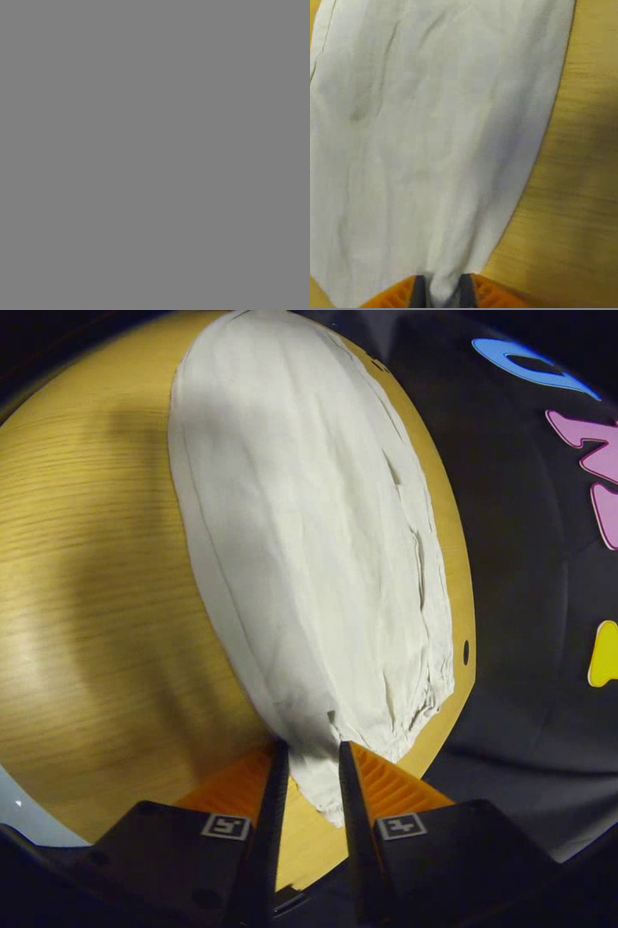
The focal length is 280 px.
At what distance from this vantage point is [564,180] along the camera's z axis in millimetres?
111

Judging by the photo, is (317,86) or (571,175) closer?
(571,175)

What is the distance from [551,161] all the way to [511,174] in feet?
0.07

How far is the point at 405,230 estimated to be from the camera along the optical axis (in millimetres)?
160

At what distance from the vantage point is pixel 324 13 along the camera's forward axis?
26.6 cm

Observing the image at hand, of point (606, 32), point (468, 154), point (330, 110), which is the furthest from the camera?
point (330, 110)

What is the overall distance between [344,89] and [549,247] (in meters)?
0.20

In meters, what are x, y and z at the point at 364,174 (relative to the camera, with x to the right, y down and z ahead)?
(-0.070, 0.017, 0.186)

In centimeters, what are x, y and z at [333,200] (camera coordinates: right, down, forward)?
(-11.1, 4.5, 21.5)

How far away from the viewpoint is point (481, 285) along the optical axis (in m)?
0.12

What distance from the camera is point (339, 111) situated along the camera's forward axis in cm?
21.2

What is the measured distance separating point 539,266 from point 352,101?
0.18 metres

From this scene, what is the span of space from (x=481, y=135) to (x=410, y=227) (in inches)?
3.05

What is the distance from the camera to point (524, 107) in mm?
121

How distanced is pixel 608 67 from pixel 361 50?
7.02 inches

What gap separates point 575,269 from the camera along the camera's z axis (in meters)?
0.10

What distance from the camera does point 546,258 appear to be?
0.372 ft

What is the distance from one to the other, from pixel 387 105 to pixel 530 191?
113mm

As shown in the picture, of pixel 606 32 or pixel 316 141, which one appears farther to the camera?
pixel 316 141

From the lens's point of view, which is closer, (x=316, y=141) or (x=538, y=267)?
(x=538, y=267)

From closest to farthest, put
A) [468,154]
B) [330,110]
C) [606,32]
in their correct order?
[606,32] < [468,154] < [330,110]

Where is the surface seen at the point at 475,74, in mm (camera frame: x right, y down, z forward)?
(6, -47, 138)

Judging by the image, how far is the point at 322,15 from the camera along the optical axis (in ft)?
0.88
